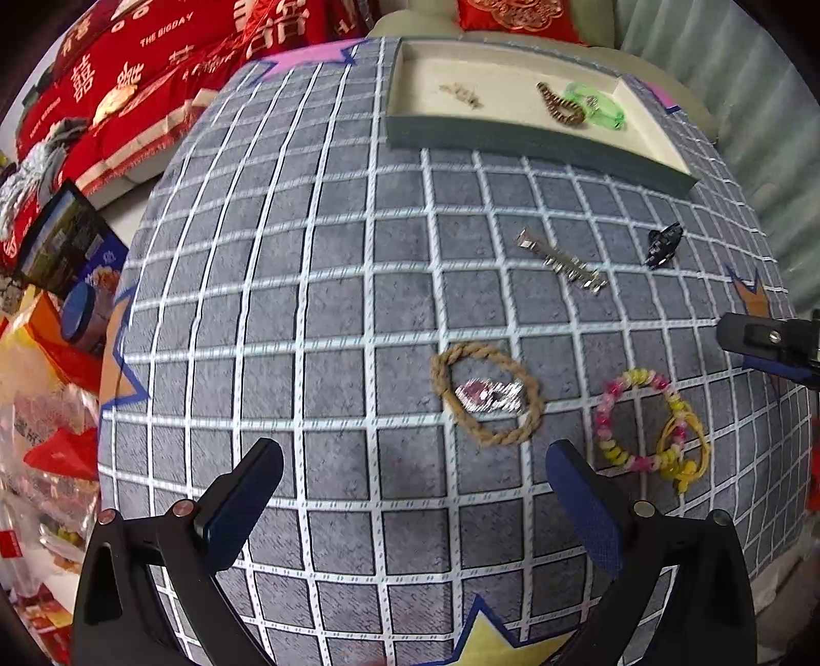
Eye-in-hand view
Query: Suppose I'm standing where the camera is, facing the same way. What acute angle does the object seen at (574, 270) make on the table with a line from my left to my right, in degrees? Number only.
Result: 29
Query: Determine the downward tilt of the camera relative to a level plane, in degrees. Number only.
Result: 72
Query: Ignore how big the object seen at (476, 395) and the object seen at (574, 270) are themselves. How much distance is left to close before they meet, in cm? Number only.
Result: 7.4
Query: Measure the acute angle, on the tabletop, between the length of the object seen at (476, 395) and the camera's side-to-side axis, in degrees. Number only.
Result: 2
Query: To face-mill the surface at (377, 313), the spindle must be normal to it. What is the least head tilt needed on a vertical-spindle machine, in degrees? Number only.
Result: 0
